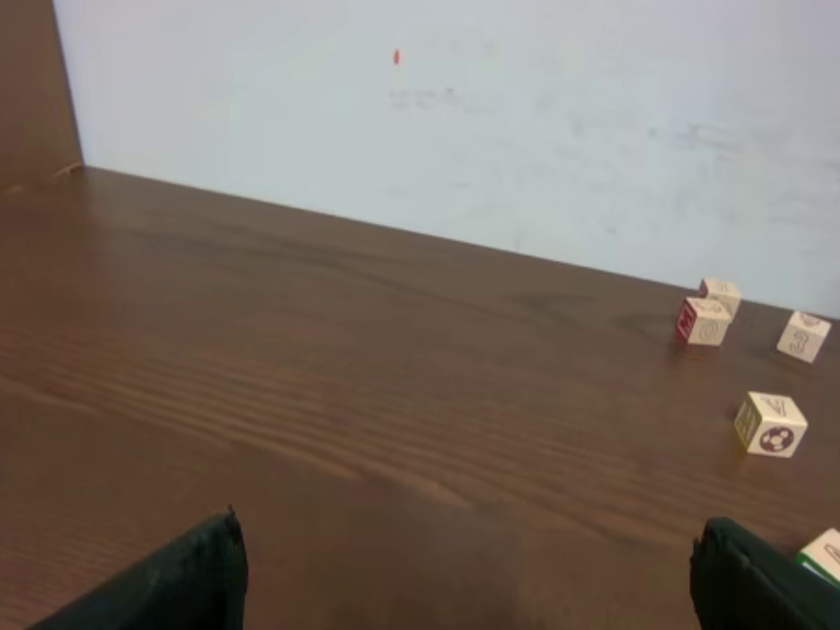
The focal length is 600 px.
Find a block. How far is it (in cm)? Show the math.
Position in the image: (770, 419)
Opposite edges: (766, 455), (775, 395)
Apparent span = √((775 - 766)² + (455 - 395)²) = 61 px
True span ≈ 4.0 cm
Distance = focal length × true span / apparent span = 600 × 4.0 / 61 = 39.3 cm
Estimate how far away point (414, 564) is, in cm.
28.9
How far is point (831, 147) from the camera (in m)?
0.51
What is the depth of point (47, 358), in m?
0.38
